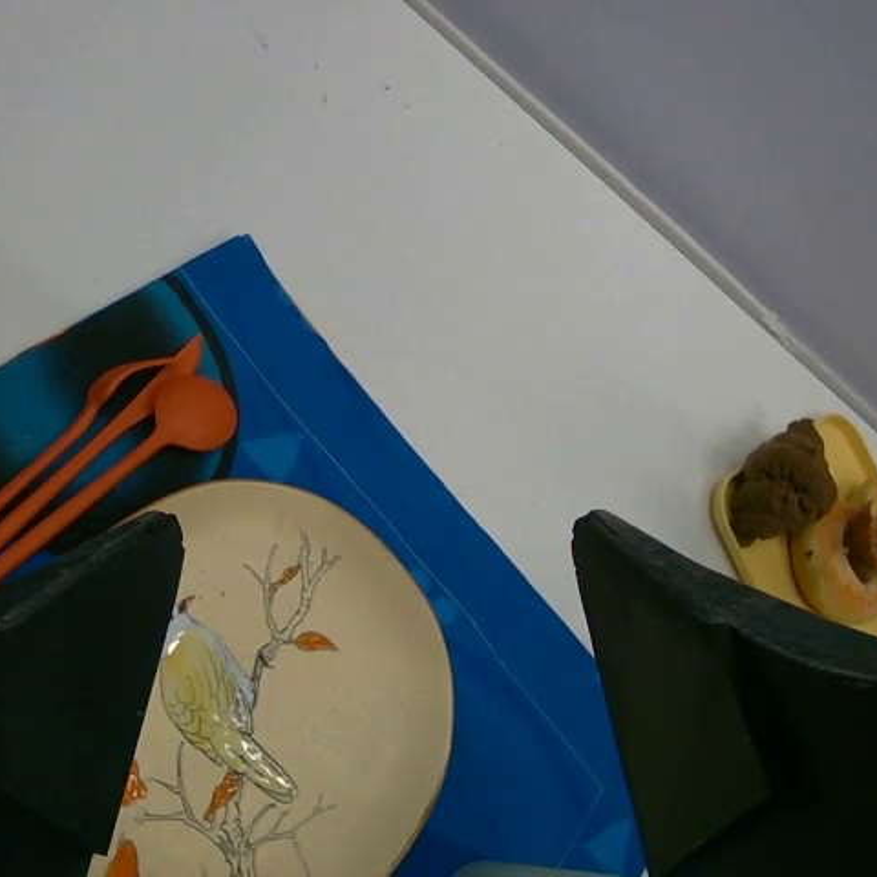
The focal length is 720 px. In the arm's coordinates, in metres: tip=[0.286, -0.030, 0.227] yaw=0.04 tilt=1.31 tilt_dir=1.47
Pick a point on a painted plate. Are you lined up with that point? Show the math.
Painted plate: pixel (293, 750)
Going straight down, the gripper lands at: (176, 640)
Gap right in the image ≈ 0.056 m
Gap up in the image ≈ -0.045 m
Image right, in the arm's axes = (cos(yaw), sin(yaw)) = (cos(0.04), sin(0.04)) = (0.999, 0.040)
Image up, in the arm's axes = (-sin(yaw), cos(yaw)) = (-0.040, 0.999)
Move = gap right · image right + gap up · image up = 0.056 · (0.999, 0.040) + (-0.045) · (-0.040, 0.999) = (0.058, -0.043) m
Target = tip + move = (0.286, -0.030) + (0.058, -0.043) = (0.344, -0.073) m
Length of the move = √(0.058² + (-0.043)²) = 0.072 m
Lined up (within 0.02 m)? 0.072 ≥ 0.02, so no
